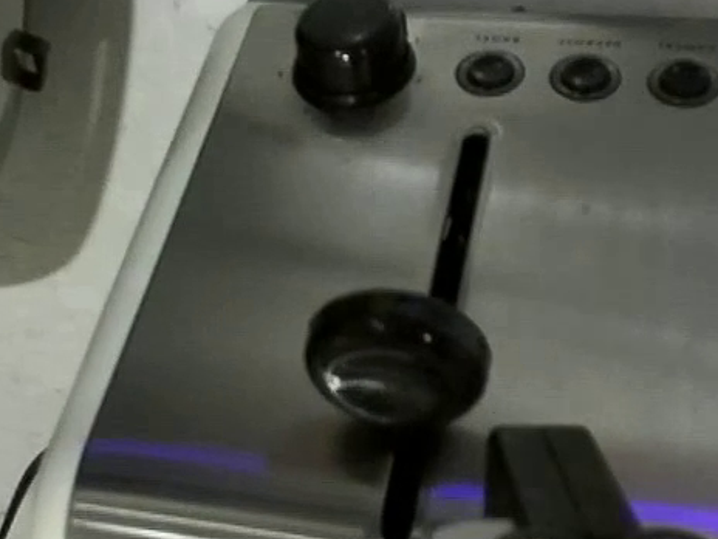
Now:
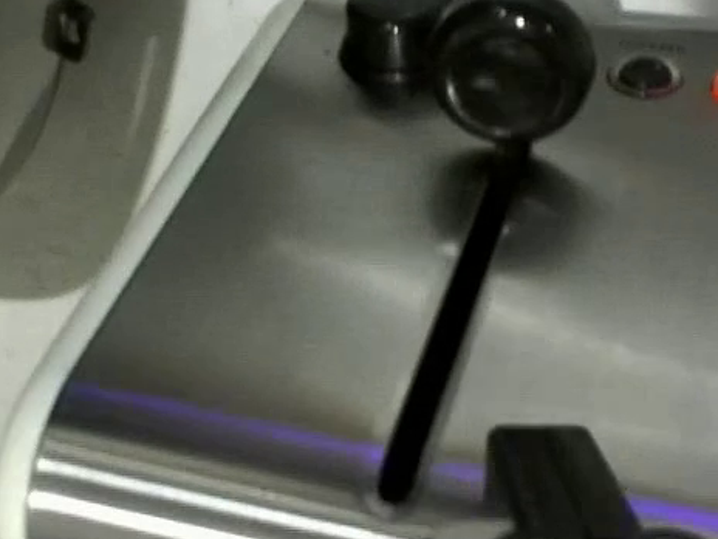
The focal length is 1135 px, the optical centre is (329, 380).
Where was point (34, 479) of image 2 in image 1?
[70, 535]
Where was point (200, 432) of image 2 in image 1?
[212, 480]
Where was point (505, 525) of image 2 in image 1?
on the gripper
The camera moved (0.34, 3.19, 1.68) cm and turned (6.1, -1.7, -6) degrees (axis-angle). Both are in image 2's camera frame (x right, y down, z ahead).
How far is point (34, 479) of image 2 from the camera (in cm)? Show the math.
In image 1: (70, 535)
Lens distortion: small
Corrected for the turn = (70, 535) rotated by (-6.1, 1.7, 6) degrees = (79, 632)
Shift in y = 632 - 479 = 153 px
Pixels from centre = 632 - 380 = 252 px
Depth = (focal length * move down - pixels from centre * move ahead) / shift = (1135 * 3.19 - 252 * 1.68) / 153 = (3620.65 - 423.36) / 153 = 3197.29 / 153 = 20.9 cm
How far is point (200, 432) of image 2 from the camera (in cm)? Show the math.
In image 1: (212, 480)
Lens distortion: small
Corrected for the turn = (212, 480) rotated by (-6.1, 1.7, 6) degrees = (228, 591)
Shift in y = 591 - 432 = 159 px
Pixels from centre = 591 - 380 = 211 px
Depth = (focal length * move down - pixels from centre * move ahead) / shift = (1135 * 3.19 - 211 * 1.68) / 159 = (3620.65 - 354.48) / 159 = 3266.17 / 159 = 20.5 cm
